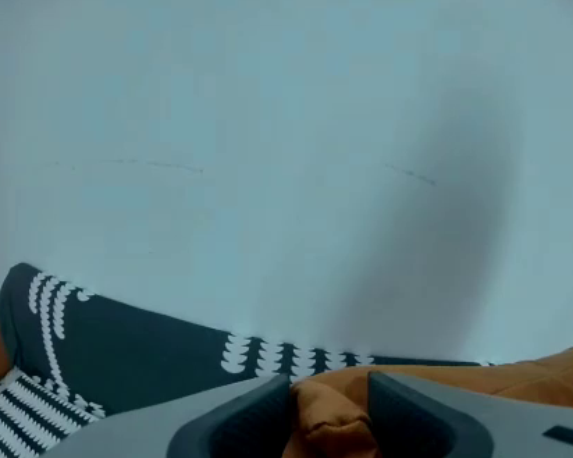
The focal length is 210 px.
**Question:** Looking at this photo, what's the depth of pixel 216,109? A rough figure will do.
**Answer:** 32 cm

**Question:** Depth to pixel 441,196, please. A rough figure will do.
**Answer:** 31 cm

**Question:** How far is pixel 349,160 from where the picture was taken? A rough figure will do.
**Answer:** 31 cm

